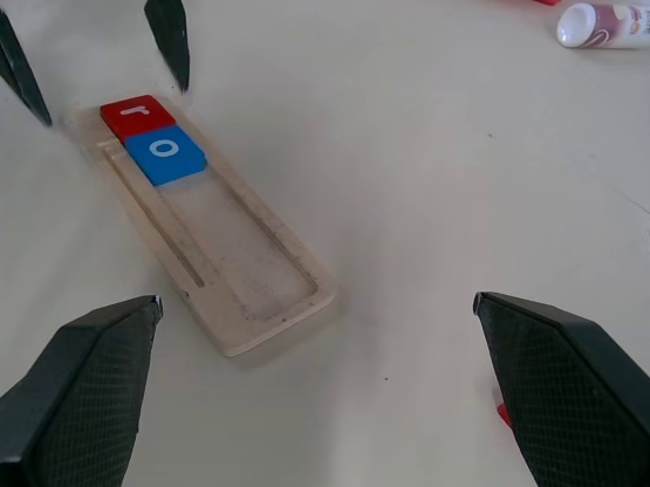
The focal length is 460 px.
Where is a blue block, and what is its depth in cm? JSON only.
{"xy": [165, 151], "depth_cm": 24.6}
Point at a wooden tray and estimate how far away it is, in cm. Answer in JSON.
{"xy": [238, 265], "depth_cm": 21.1}
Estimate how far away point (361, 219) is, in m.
0.250
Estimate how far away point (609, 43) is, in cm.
45.4
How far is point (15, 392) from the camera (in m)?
0.062
